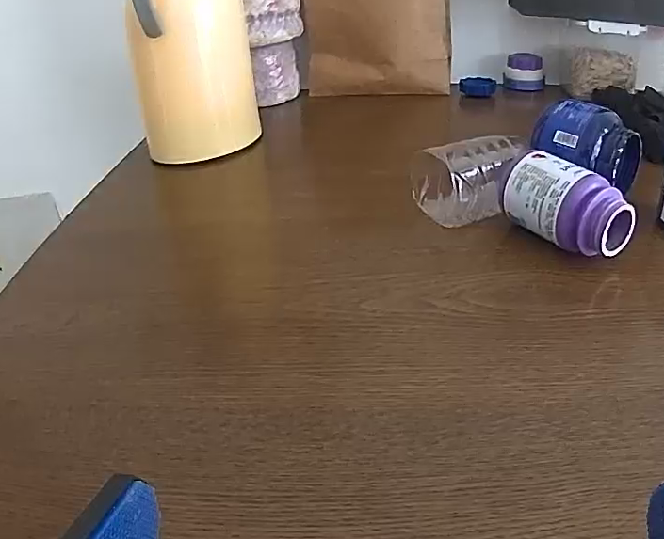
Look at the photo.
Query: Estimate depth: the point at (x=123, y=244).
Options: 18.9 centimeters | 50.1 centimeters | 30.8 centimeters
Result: 50.1 centimeters
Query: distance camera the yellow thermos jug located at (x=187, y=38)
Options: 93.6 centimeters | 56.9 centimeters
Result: 56.9 centimeters
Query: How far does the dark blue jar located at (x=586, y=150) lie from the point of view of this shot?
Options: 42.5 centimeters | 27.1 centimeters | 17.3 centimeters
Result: 42.5 centimeters
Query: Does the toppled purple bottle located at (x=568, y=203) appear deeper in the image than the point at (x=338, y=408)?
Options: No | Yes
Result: Yes
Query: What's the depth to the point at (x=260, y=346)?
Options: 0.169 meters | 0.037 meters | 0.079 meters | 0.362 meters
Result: 0.362 meters
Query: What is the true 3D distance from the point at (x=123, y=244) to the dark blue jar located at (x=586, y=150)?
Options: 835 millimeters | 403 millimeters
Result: 403 millimeters
